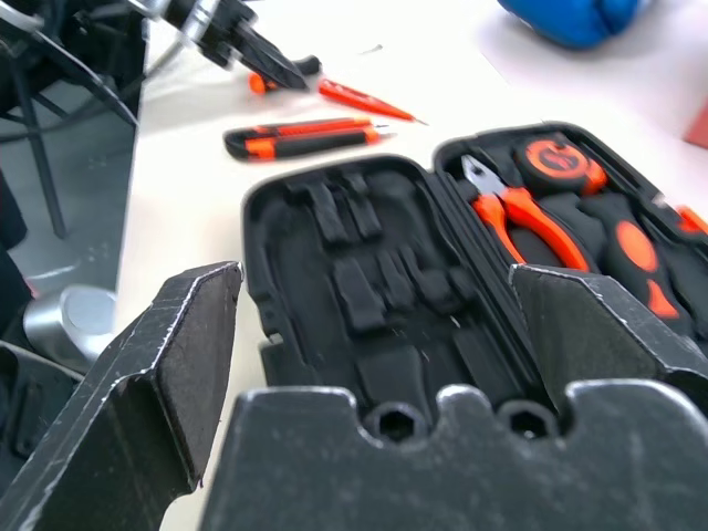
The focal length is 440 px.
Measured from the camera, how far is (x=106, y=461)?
0.180 feet

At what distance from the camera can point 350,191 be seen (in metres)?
0.336

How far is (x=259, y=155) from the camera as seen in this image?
38.8cm

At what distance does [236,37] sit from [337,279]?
284 millimetres

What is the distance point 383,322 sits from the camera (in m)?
0.263

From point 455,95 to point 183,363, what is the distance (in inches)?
18.02

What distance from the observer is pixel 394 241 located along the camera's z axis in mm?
305

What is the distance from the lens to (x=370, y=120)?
1.361 feet

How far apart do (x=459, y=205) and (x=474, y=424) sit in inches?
10.86

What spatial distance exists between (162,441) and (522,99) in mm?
483

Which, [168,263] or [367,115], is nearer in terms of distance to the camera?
[168,263]

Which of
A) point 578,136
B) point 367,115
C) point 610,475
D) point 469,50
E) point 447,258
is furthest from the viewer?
point 469,50

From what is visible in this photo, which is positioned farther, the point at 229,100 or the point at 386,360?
the point at 229,100

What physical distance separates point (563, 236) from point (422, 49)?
1.130 feet

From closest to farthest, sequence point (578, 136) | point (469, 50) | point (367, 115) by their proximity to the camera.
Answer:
point (578, 136), point (367, 115), point (469, 50)

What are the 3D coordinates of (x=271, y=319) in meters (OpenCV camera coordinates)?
(-0.046, 0.033, 0.258)

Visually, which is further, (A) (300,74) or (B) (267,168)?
(A) (300,74)

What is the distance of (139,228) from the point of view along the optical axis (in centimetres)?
35.3

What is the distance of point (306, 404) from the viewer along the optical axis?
50 millimetres

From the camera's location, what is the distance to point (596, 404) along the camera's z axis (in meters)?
0.050

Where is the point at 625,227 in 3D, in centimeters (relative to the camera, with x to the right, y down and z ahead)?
(18.1, -2.3, 29.1)

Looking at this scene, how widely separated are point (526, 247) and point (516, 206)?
3.3cm

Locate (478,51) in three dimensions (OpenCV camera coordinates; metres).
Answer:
(0.152, -0.251, 0.524)
